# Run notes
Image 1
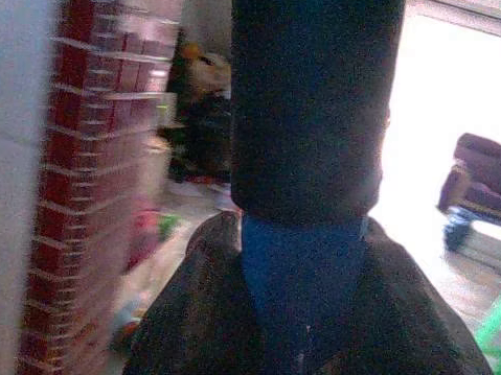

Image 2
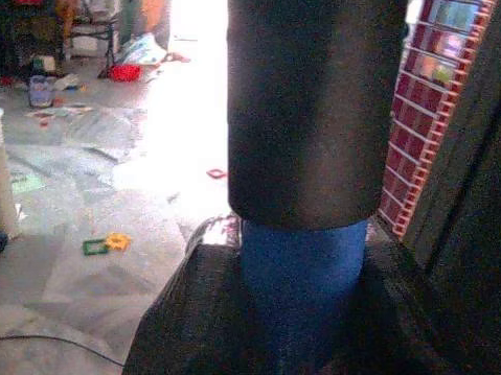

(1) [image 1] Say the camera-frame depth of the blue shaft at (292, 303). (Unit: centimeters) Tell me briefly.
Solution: I'd say 6.8 centimetres.
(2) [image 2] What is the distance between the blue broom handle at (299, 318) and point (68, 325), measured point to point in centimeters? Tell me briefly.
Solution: 115.2 centimetres or so.
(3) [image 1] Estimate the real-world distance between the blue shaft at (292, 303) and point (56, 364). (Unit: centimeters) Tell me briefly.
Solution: I get 64.1 centimetres.
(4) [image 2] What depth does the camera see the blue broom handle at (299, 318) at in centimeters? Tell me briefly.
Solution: It's roughly 6.8 centimetres from the lens.
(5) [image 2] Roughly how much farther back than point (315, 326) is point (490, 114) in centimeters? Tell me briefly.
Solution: Roughly 72.7 centimetres farther from the camera.
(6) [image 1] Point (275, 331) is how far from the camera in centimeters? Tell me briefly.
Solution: Roughly 7.1 centimetres.
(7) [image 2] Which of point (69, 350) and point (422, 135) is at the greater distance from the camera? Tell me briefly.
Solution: The more distant is point (69, 350).
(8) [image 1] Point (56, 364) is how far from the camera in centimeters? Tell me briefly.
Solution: About 59.5 centimetres from the camera.
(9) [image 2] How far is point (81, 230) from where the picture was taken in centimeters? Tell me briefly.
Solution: 142.3 centimetres.
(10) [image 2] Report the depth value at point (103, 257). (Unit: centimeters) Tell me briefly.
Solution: It's roughly 131.7 centimetres from the lens.
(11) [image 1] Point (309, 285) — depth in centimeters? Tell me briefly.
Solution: Estimated at 6.7 centimetres.
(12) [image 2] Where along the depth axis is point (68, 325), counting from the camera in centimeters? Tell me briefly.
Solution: Roughly 106.7 centimetres.
